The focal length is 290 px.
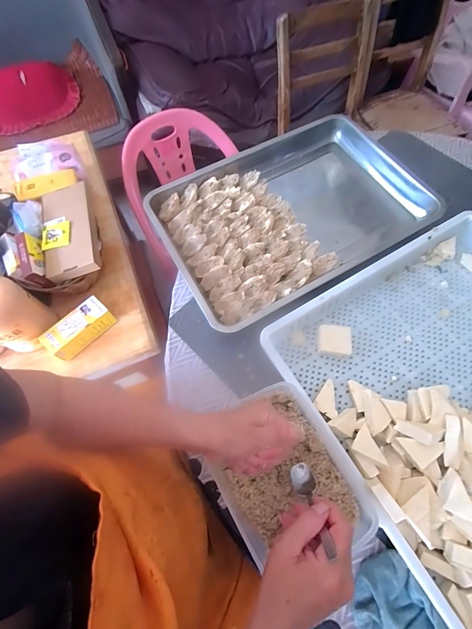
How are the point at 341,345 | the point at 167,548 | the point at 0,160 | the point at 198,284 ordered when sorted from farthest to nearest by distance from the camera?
1. the point at 0,160
2. the point at 198,284
3. the point at 341,345
4. the point at 167,548

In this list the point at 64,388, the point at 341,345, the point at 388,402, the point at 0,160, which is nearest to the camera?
the point at 64,388

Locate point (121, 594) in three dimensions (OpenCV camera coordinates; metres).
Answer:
(-0.084, 0.208, 0.220)

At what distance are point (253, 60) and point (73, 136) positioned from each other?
970mm

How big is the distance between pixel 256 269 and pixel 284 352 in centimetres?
15.3

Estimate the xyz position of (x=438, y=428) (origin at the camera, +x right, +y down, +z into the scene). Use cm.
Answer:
(27.3, 15.3, 37.7)

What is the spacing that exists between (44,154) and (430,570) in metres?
1.12

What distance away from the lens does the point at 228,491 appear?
377mm

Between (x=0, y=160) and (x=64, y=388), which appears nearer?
(x=64, y=388)

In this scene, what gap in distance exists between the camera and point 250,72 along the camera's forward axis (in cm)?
142.2

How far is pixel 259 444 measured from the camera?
303mm

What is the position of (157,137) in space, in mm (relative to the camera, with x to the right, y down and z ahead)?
(-259, -596, 1013)

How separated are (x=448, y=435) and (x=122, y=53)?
5.397 ft

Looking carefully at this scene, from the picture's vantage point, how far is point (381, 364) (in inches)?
18.37

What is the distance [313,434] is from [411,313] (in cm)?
28.1

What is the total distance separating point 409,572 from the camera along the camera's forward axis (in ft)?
1.10

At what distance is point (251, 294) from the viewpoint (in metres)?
0.51

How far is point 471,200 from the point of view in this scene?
1.950 feet

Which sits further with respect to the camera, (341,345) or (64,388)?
(341,345)

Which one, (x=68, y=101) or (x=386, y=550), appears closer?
(x=386, y=550)

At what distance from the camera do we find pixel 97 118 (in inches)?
50.29

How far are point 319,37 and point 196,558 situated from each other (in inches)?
57.29

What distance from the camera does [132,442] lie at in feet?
1.08
